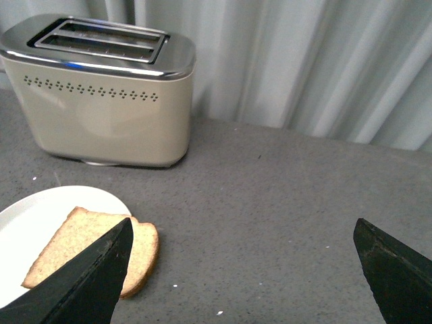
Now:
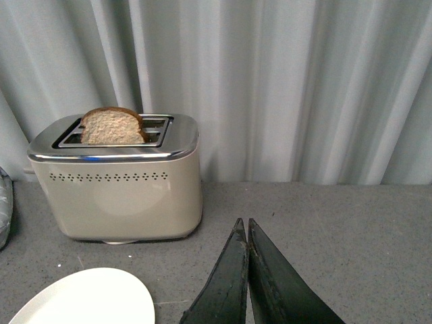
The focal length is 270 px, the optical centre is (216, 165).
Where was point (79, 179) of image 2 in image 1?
[59, 87]
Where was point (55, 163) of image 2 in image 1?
[30, 64]
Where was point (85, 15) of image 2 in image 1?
out of view
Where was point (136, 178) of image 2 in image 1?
[122, 95]
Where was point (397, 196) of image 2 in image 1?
[381, 157]
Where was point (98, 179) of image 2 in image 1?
[80, 90]
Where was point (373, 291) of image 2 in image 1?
[342, 238]
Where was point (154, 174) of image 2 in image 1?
[144, 94]
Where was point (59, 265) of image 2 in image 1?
[34, 178]
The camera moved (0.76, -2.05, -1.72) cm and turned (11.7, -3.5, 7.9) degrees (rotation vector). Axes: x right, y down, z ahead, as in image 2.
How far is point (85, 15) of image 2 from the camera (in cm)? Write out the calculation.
In image 1: out of view, so can't triangulate
Depth ≈ 47.5 cm
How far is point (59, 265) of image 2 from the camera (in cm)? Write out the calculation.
In image 1: (34, 178)
Lens distortion: small
With the camera's turn undone = (34, 178) rotated by (-11.7, 3.5, -7.9) degrees = (58, 257)
Parallax in y = 257 − 265 = -8 px, too small to triangulate
Depth ≈ 43.2 cm
